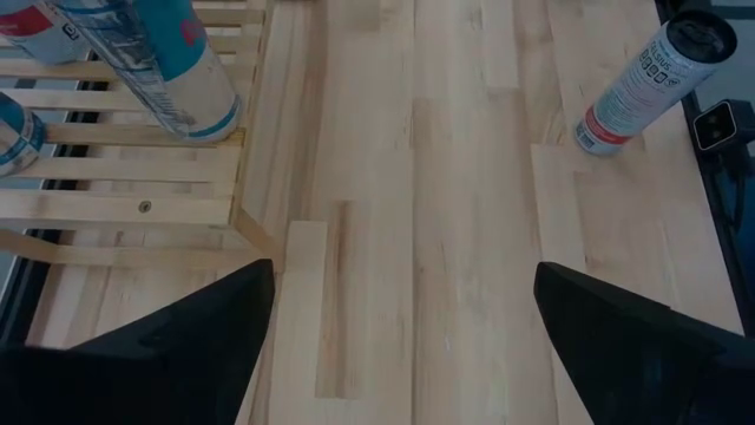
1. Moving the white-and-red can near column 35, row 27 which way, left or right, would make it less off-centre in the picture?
right
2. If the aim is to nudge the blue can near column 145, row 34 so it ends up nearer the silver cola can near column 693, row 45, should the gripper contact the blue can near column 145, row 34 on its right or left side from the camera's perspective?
left
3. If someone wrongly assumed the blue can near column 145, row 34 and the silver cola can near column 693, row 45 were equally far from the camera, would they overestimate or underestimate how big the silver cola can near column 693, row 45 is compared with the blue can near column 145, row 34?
underestimate
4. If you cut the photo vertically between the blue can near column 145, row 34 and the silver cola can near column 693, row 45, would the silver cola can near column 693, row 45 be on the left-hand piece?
no
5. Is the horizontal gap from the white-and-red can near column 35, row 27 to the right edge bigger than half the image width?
yes
